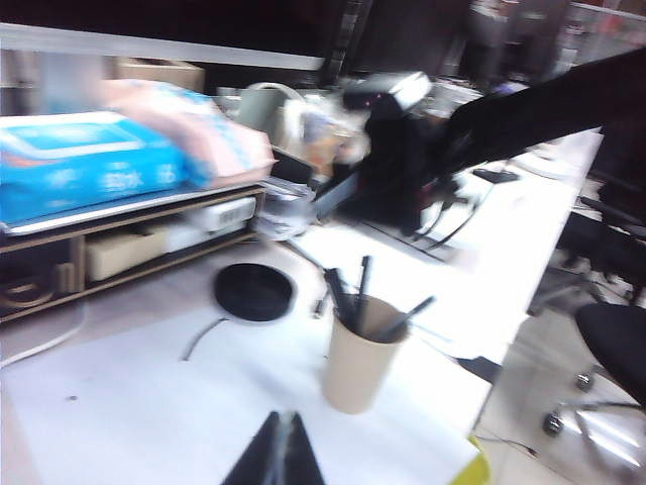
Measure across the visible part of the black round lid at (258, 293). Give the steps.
Real span ~ 9.3 cm
Edges: (214, 282), (290, 301)
Apparent span = sqrt((290 - 214)**2 + (301 - 282)**2) = 78 px
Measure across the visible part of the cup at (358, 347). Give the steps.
Real span ~ 10.8 cm
Edges: (330, 403), (383, 301)
Apparent span = sqrt((383 - 330)**2 + (403 - 301)**2) = 115 px
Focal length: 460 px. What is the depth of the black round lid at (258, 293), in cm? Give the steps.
Depth = focal length * real span / apparent span = 460 * 9.3 / 78 = 54.8 cm
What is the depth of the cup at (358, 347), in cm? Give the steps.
Depth = focal length * real span / apparent span = 460 * 10.8 / 115 = 43.2 cm
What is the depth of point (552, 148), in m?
1.60
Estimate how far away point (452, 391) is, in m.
0.49
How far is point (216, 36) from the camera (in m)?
0.51
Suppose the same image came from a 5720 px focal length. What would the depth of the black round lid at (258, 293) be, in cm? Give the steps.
Depth = focal length * real span / apparent span = 5720 * 9.3 / 78 = 682.0 cm
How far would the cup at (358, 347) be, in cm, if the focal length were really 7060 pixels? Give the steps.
Depth = focal length * real span / apparent span = 7060 * 10.8 / 115 = 663.0 cm
